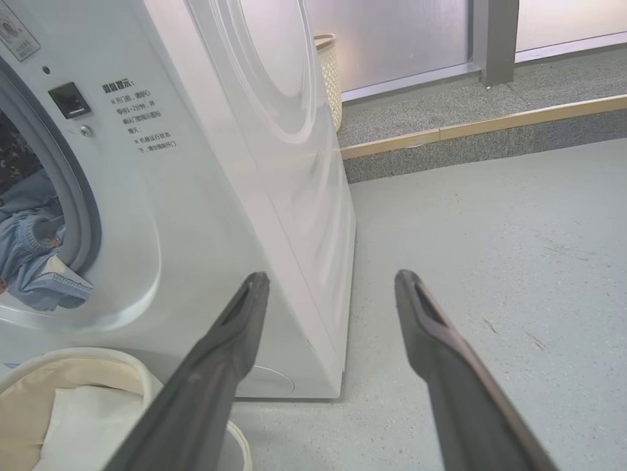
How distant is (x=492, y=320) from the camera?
505 millimetres

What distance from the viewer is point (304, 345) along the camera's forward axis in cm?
37.1

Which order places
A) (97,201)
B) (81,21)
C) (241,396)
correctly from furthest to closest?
(241,396) > (97,201) > (81,21)

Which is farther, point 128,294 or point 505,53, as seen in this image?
point 505,53

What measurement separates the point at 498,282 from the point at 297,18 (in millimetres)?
527

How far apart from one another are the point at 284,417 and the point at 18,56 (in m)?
0.505

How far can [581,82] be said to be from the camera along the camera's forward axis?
75.9cm

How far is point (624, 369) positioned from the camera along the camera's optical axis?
0.398 m

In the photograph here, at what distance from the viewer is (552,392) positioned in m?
0.409

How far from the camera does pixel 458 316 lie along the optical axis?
0.526 metres

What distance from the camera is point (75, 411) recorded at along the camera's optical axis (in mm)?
459

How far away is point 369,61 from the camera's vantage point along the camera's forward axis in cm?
97.1

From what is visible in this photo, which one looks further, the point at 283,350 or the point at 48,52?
the point at 283,350

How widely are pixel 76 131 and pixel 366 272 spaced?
522mm

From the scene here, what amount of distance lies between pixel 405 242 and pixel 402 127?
0.337 m

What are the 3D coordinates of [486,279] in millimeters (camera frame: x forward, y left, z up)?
(564, -311, -78)

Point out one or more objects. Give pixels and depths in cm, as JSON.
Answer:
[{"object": "washing machine", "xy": [209, 197], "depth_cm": 24.2}]

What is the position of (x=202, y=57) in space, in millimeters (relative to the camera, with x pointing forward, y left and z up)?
(212, 72, 116)
